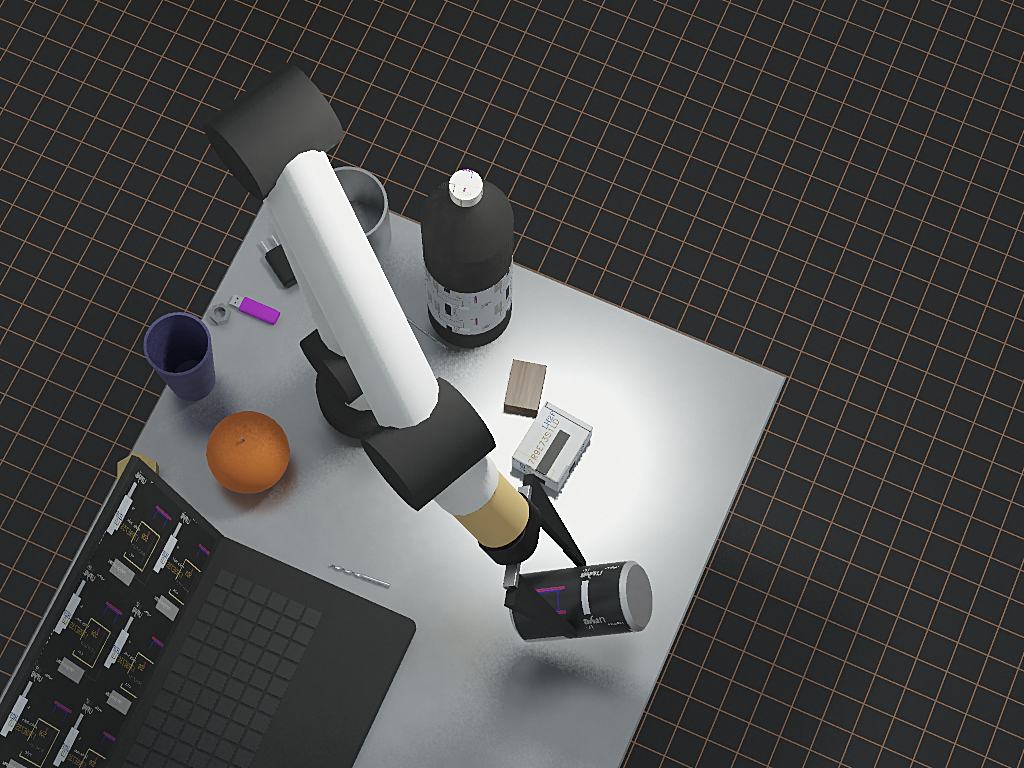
- sensor-to-can at [590, 600] distance: 1.9m
- range to the plug at [255, 309]: 2.1m
- viewer distance to point [281, 611]: 2.0m
- measured depth of the charger at [280, 264]: 2.1m
- camera range to point [406, 297]: 2.1m
- distance the charger at [280, 264] to the can at [590, 600]: 0.5m
- point [577, 420] distance from lens: 2.1m
- farther item, point [60, 3] vs the nut at [216, 310]: point [60, 3]
